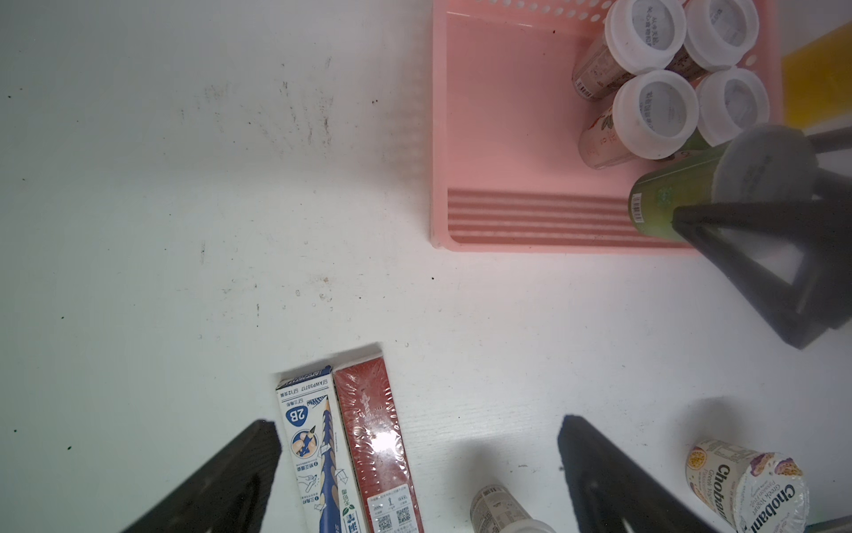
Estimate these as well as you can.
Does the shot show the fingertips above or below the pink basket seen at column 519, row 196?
below
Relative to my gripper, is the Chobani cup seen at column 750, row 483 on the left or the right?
right
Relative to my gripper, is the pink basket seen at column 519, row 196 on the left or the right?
right
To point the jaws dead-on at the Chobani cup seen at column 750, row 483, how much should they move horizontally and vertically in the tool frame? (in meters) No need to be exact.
right 0.32 m, down 0.22 m
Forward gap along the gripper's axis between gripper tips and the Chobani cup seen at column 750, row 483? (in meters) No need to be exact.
0.11 m
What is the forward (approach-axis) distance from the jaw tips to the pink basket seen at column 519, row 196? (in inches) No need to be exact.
10 in
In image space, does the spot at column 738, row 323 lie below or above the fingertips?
above
